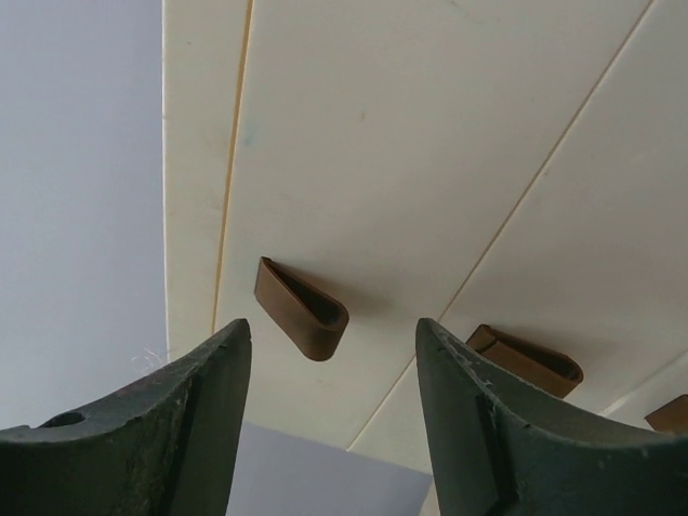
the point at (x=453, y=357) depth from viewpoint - 11 centimeters
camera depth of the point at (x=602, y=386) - 17 centimeters
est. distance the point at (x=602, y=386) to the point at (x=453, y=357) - 9 centimeters
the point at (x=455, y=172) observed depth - 12 centimeters
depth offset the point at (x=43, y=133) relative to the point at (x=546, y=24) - 41 centimeters
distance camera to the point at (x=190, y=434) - 9 centimeters
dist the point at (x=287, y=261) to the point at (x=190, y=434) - 7 centimeters
